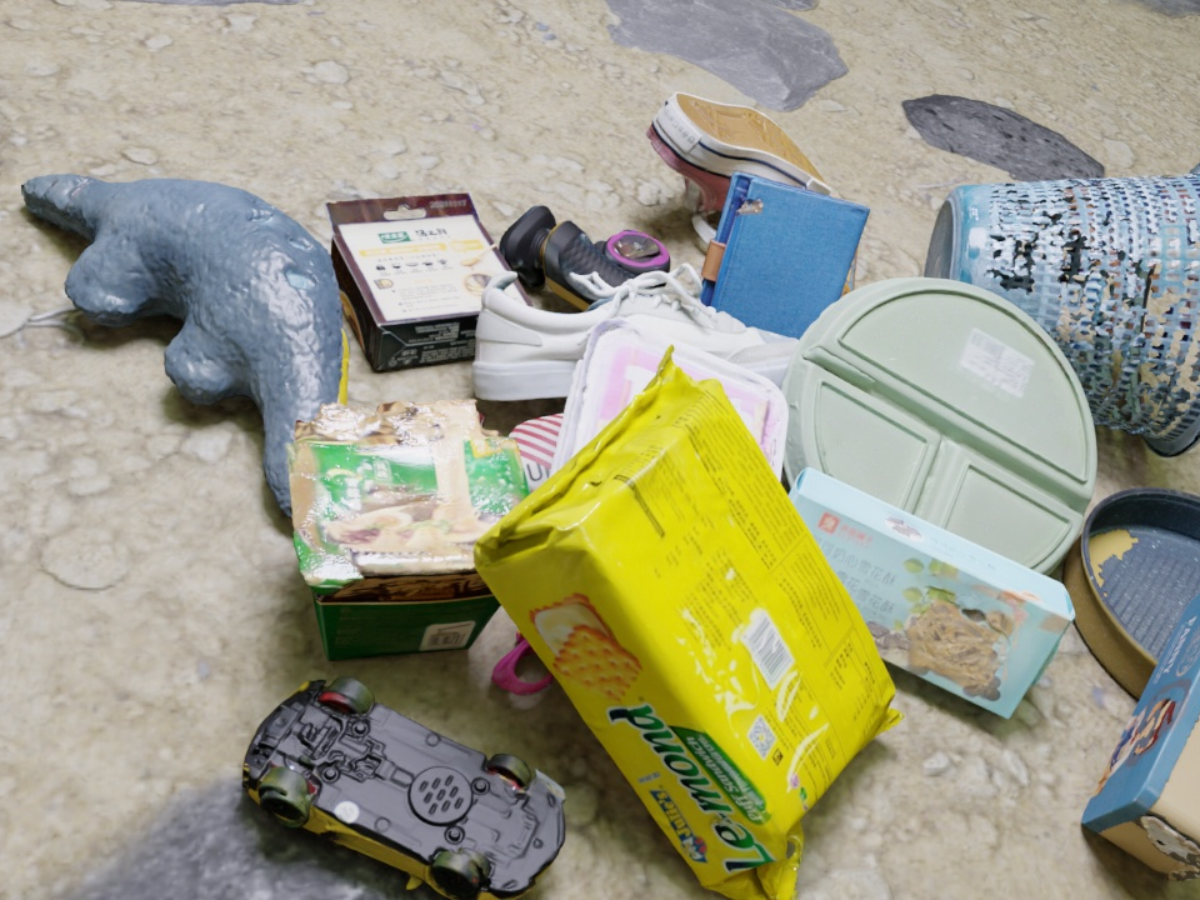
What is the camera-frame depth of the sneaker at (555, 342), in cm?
77.3
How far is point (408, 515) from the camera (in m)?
0.547
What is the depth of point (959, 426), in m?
0.738
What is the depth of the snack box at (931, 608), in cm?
68.1
